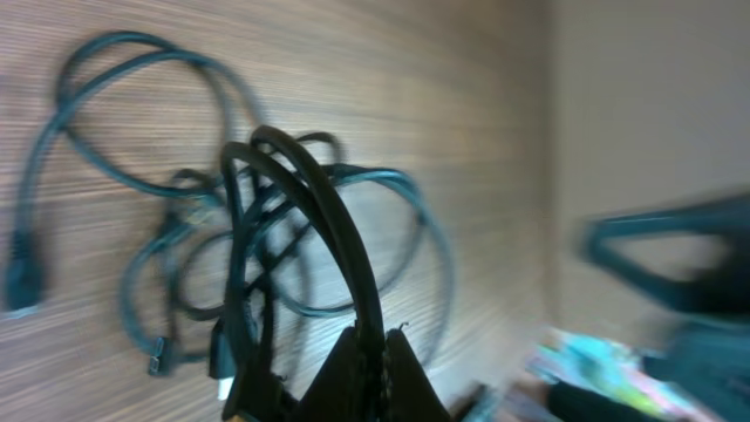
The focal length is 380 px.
sideways alignment to the small plug seen at x=25, y=274 ... Left: 17.0 centimetres
tool tip to the small plug seen at x=25, y=274 along axis ... 7.9 centimetres
